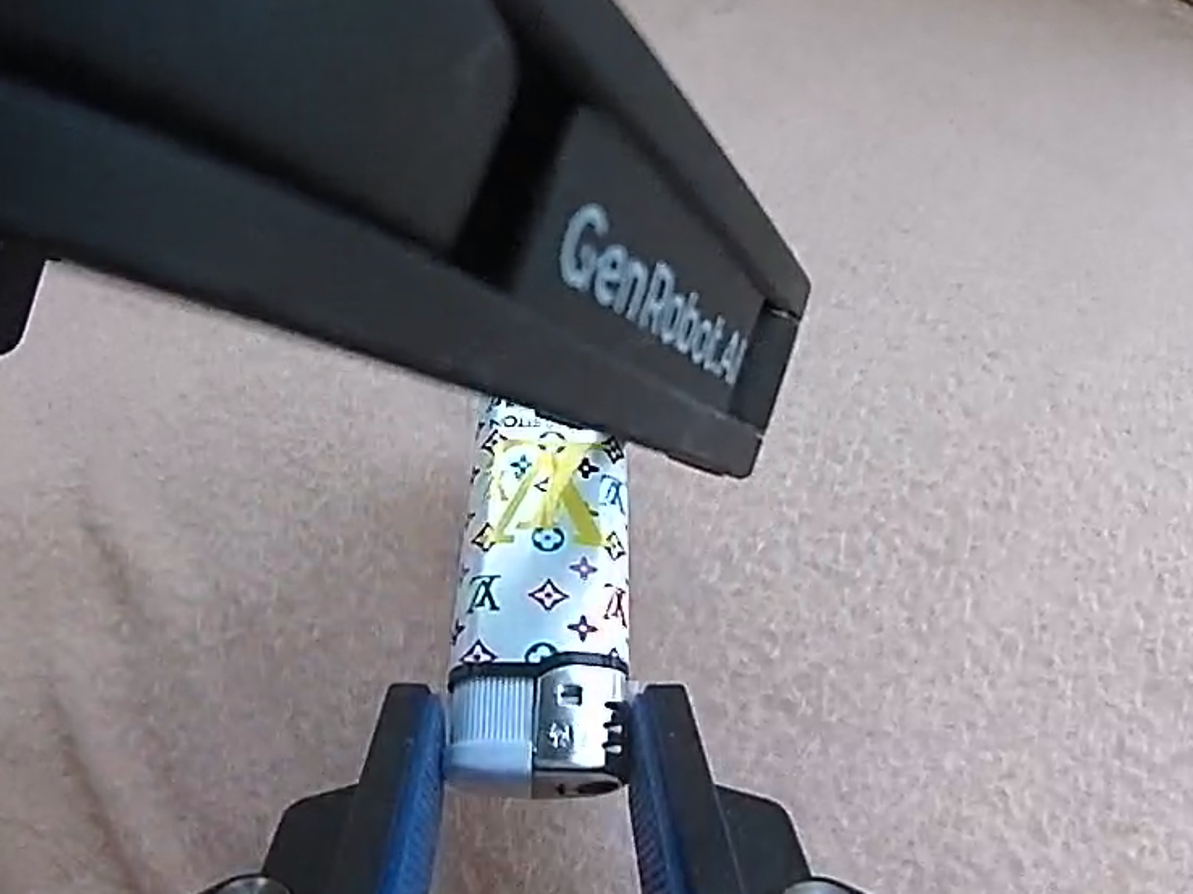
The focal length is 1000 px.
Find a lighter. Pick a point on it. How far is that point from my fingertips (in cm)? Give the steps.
Where the fingertips would meet: at (539, 733), depth: about 12.9 cm
Lighter: at (553, 582), depth: about 12.0 cm
Ahead = object depth - fingertip depth = 12.0 - 12.9 = -0.9 cm
Right of the fingertips: about 0.2 cm
Down from the fingertips: about -2.1 cm
Total distance = sqrt(ahead^2 + right^2 + down^2) = sqrt((-0.9)^2 + 0.2^2 + (-2.1)^2) = 2.3 cm
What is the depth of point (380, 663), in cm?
15.9
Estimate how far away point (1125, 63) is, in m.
0.299
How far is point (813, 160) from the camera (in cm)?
25.0
